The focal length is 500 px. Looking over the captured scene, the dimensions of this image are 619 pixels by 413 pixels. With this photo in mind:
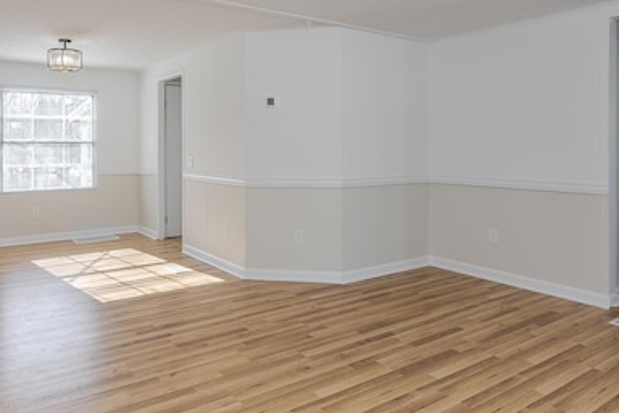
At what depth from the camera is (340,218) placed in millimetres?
4732

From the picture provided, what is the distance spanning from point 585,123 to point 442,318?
197 cm

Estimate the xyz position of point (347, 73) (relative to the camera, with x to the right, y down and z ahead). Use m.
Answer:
(0.34, -1.25, 4.63)

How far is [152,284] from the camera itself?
14.9ft

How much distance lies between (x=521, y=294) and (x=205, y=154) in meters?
3.26

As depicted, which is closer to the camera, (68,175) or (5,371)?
(5,371)

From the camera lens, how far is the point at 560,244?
448cm

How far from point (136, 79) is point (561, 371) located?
20.2ft

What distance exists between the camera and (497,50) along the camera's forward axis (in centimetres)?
472

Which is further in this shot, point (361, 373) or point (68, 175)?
point (68, 175)

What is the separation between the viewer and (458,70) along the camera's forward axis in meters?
5.06

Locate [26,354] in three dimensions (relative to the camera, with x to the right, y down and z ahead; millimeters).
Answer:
(-1729, 895, 2967)

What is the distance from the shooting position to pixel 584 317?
13.1ft

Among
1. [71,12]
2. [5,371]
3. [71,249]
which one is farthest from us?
[71,249]

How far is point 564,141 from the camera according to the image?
436cm

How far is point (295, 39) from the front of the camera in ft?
15.0

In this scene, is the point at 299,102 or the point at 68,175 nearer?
the point at 299,102

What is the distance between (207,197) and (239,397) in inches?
119

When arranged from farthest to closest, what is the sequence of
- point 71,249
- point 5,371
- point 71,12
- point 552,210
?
point 71,249
point 552,210
point 71,12
point 5,371

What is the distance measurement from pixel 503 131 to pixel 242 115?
7.99ft

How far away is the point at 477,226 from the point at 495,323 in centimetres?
145

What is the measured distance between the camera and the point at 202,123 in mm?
5264

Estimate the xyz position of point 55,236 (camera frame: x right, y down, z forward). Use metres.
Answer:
(-3.42, 0.40, 6.44)
